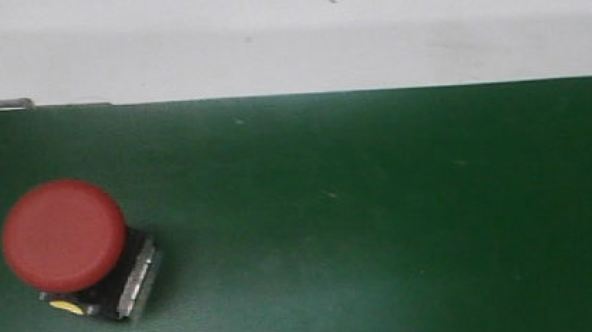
Edge to edge, the red button spans 4.1 centimetres.
